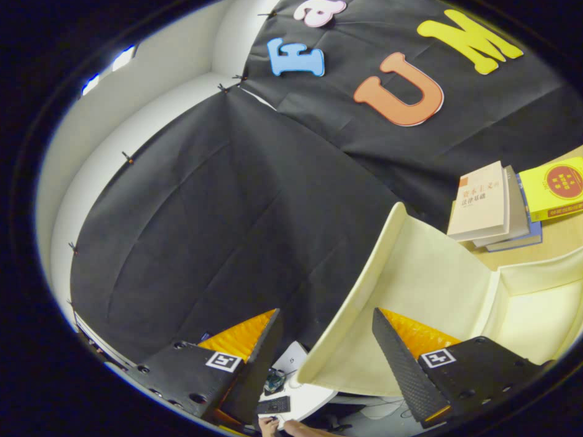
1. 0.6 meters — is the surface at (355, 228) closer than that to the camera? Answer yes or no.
No
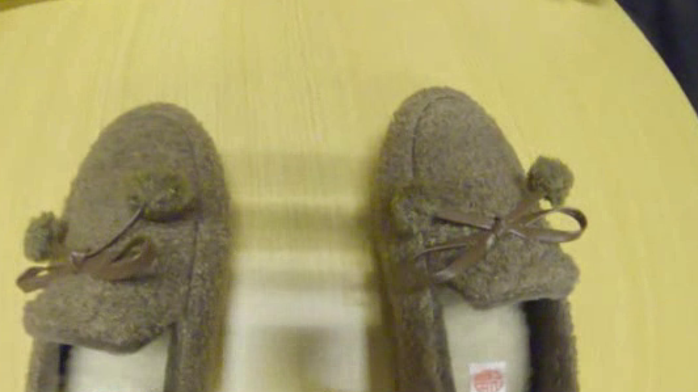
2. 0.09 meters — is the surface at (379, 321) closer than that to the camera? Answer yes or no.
No
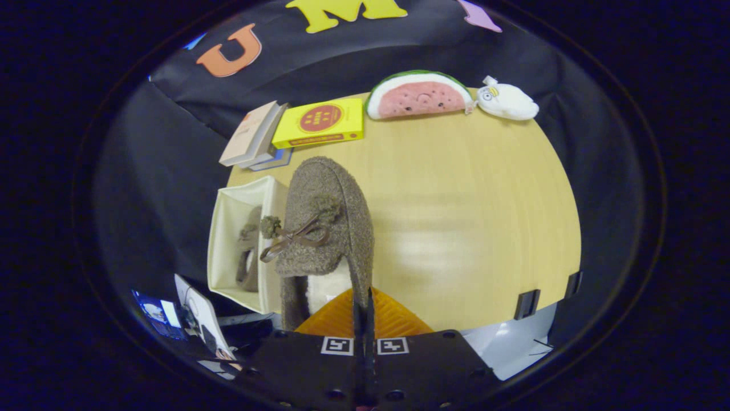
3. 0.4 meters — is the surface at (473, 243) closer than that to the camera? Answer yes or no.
Yes
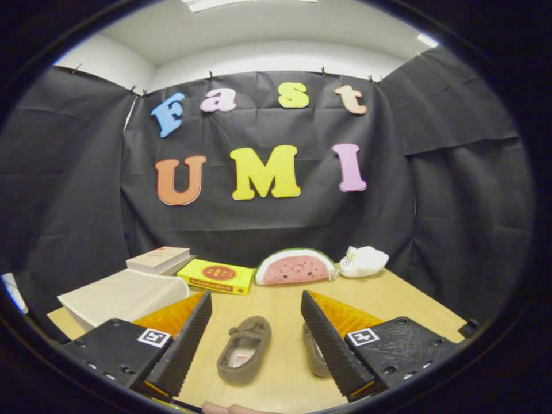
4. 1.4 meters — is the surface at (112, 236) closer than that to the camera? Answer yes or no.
Yes
